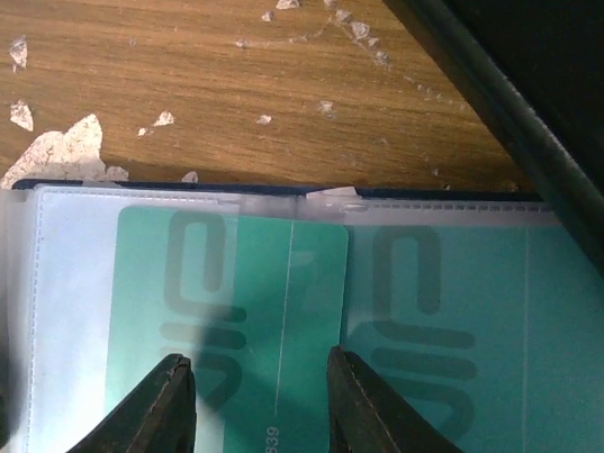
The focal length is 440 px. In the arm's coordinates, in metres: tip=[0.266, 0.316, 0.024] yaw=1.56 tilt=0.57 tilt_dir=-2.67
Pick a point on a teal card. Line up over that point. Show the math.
Teal card: at (236, 295)
Going straight down, the gripper lands at: (263, 376)
Offset right in the picture ~ -0.006 m
Offset up in the picture ~ 0.018 m
Picture right, in the arm's axes = (cos(yaw), sin(yaw)) = (cos(1.56), sin(1.56)) = (0.011, 1.000)
Picture up, in the arm's axes = (-sin(yaw), cos(yaw)) = (-1.000, 0.011)
Move = offset right * picture right + offset up * picture up = -0.006 * (0.011, 1.000) + 0.018 * (-1.000, 0.011) = (-0.018, -0.006) m
New position = tip + move = (0.266, 0.316) + (-0.018, -0.006) = (0.248, 0.310) m
Distance to move = sqrt((-0.018)**2 + (-0.006)**2) = 0.019 m
Lined up before the move (within 0.02 m)? 0.019 < 0.02, so yes
